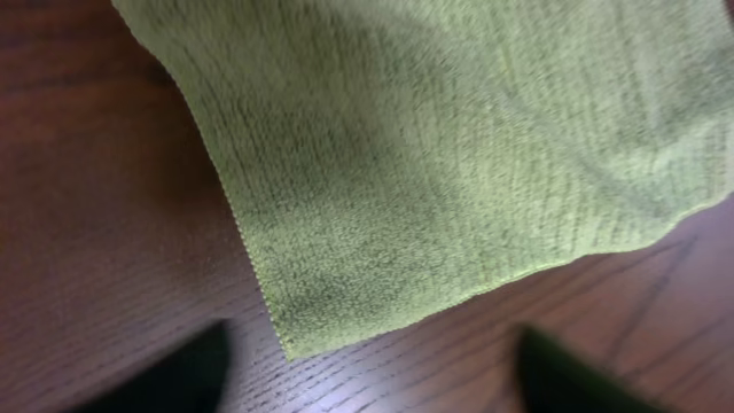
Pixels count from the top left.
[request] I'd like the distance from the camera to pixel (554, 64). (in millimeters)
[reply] 182
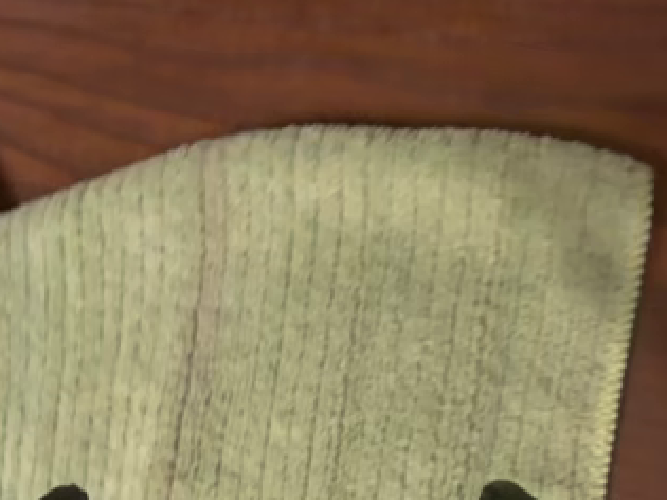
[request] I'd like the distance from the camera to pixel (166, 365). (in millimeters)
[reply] 223
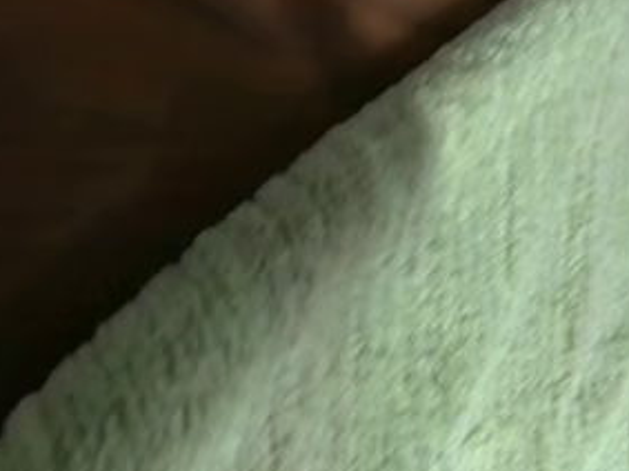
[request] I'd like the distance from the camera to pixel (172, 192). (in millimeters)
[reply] 112
